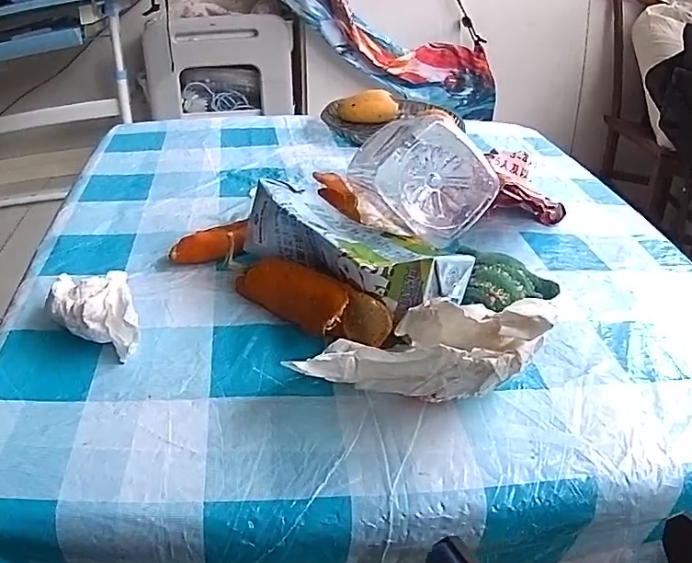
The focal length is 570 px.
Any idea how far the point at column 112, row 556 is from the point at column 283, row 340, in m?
0.131m
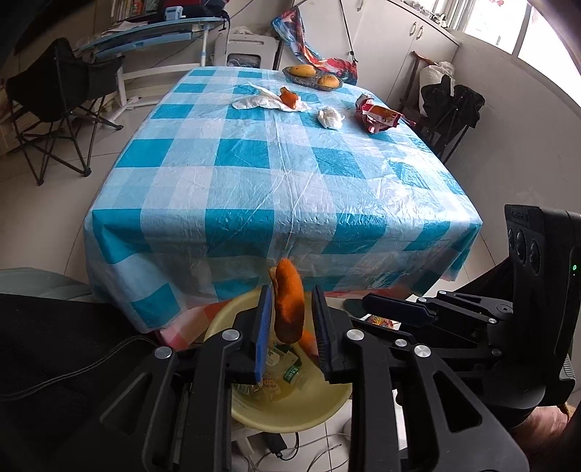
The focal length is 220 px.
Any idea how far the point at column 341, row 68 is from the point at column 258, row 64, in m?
0.487m
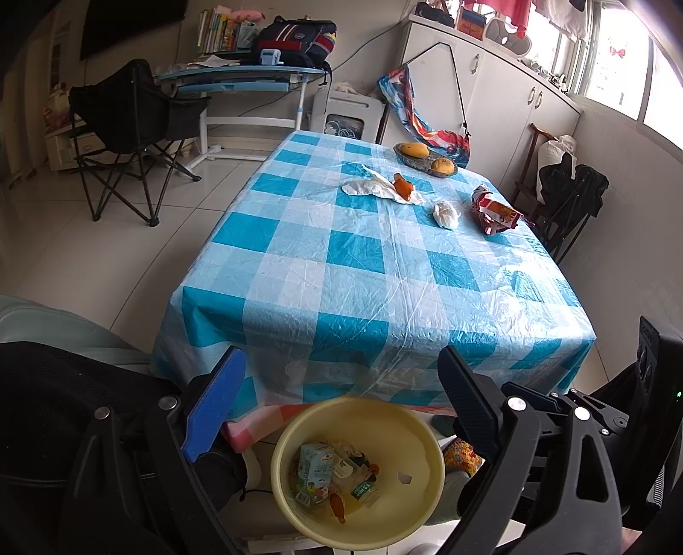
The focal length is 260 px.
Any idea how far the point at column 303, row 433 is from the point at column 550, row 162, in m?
1.559m
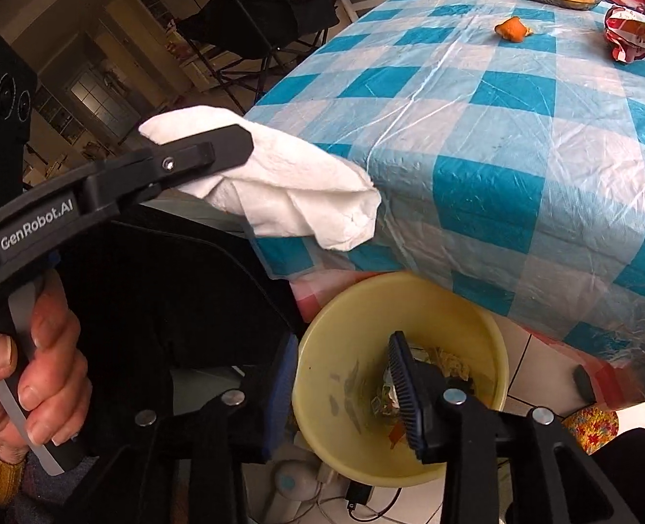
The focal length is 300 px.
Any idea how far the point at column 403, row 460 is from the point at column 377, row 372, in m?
0.167m
